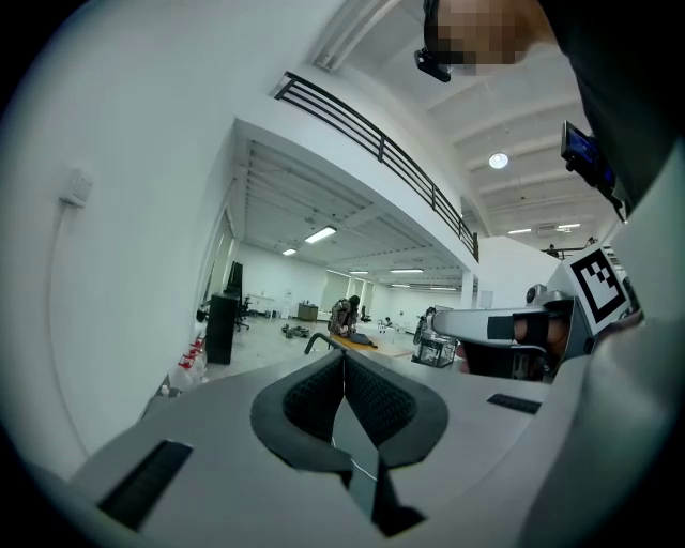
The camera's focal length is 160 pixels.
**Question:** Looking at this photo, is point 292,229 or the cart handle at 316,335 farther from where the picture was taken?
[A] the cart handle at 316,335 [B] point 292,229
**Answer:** B

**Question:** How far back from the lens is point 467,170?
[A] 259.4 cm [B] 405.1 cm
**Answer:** B

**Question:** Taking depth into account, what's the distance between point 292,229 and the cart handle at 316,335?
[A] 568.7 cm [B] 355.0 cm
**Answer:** B

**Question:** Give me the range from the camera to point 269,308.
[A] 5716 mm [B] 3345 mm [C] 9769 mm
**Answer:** A

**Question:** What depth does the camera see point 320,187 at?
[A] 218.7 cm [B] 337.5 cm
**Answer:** A

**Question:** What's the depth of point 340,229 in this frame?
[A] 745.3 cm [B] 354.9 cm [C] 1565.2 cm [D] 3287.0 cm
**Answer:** B

